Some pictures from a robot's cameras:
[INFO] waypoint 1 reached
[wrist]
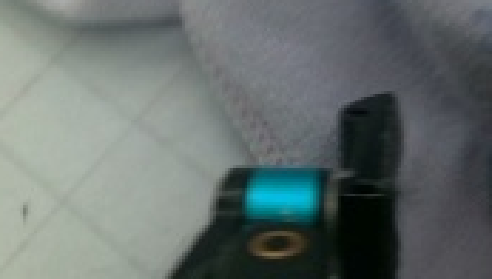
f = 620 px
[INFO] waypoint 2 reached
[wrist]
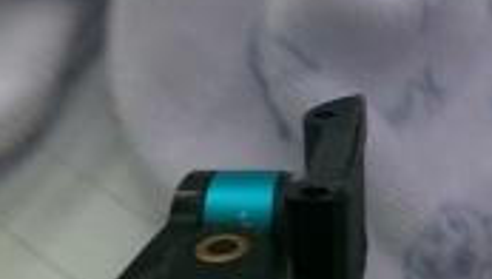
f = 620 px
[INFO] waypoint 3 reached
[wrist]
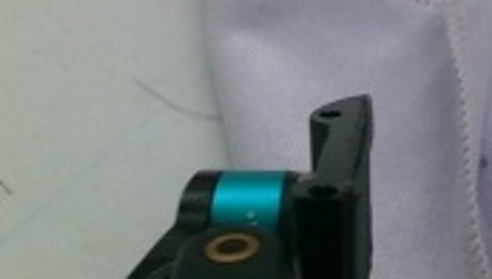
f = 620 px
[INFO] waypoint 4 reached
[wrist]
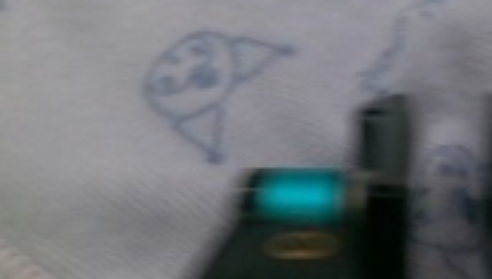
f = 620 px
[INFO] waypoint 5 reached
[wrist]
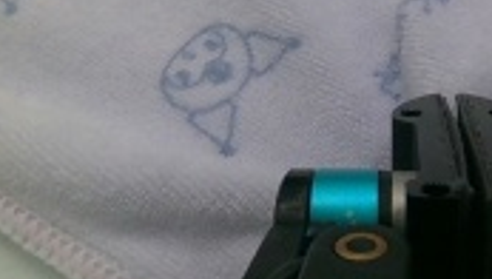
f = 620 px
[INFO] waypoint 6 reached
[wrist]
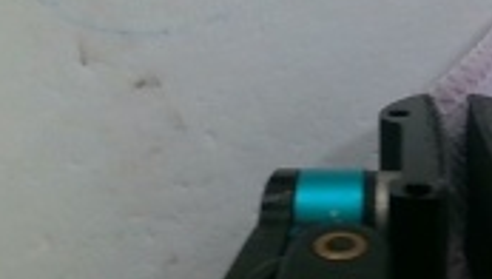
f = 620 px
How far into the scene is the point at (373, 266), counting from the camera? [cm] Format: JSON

{"estimate_cm": 6.5}

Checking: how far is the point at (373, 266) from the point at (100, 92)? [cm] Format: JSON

{"estimate_cm": 7.9}

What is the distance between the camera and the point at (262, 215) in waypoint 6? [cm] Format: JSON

{"estimate_cm": 8.3}

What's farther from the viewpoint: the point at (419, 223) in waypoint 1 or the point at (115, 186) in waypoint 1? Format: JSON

{"estimate": "point at (115, 186) in waypoint 1"}

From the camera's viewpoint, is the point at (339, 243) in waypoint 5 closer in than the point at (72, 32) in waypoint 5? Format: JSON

{"estimate": true}

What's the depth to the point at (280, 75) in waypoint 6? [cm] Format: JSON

{"estimate_cm": 12.4}

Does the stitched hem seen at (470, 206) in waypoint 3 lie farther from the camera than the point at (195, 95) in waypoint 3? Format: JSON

{"estimate": false}

